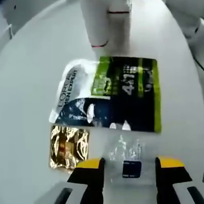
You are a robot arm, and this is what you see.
If you stretched a string from the dark cap at (131, 169) straight to the dark green-and-black sachet at (115, 93), how long would it be (centimeters)?

10.1 cm

If you stretched a string from pixel (179, 146) straight to the gold foil sachet at (69, 147), how long would it be (centimeters)?

14.6 cm

If you stretched a string from pixel (41, 127) straight to pixel (198, 97), how long would it be (centimeters)?

25.7 cm

If you stretched a string from pixel (49, 69) straight to pixel (136, 202), how long would it be (centimeters)?

26.9 cm

If you stretched a string from pixel (73, 86) straight to pixel (101, 151), how long would it be (centimeters)?

10.3 cm

Quick one: depth of pixel (136, 202) (centimeters)?

8.8 cm

